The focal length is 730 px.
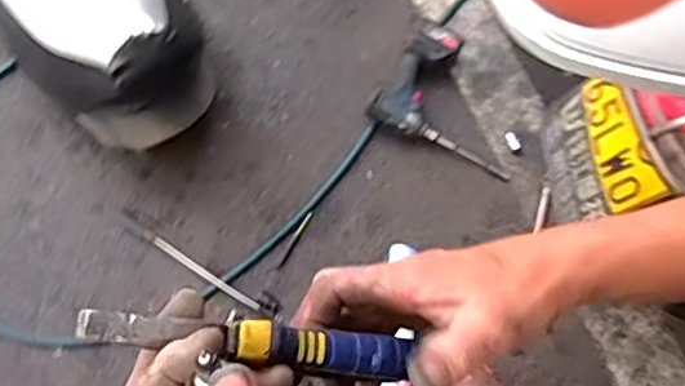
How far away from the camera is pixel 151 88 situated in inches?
48.23

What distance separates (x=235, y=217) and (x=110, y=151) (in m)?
0.279

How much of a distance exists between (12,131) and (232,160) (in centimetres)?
44.2

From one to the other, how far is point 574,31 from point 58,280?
1.140 meters

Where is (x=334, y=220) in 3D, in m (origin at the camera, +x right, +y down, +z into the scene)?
(-0.015, 0.053, 1.431)

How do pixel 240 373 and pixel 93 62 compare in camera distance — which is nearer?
pixel 240 373

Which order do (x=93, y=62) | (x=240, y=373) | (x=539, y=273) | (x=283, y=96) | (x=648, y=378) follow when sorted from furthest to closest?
1. (x=283, y=96)
2. (x=648, y=378)
3. (x=93, y=62)
4. (x=539, y=273)
5. (x=240, y=373)

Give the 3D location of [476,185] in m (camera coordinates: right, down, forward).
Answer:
(0.270, -0.016, 1.463)

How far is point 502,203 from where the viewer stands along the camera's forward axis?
1451 millimetres

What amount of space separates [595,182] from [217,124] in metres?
0.760

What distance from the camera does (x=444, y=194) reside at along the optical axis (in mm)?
1452

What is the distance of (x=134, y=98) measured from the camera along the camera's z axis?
1221mm

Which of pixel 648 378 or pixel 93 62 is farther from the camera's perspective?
pixel 648 378

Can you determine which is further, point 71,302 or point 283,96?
point 283,96

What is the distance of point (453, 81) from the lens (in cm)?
154.5

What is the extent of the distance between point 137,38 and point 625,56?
2.867 ft

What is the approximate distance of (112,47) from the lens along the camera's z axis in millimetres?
1187

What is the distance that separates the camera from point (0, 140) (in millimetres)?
1446

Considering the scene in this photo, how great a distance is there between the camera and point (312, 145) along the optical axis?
1463 millimetres

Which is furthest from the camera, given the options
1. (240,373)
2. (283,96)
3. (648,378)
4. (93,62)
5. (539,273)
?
(283,96)

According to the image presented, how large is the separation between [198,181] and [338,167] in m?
0.281

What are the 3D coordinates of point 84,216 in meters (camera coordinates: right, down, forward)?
(-0.497, 0.045, 1.398)

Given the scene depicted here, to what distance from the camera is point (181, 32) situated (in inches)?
47.92
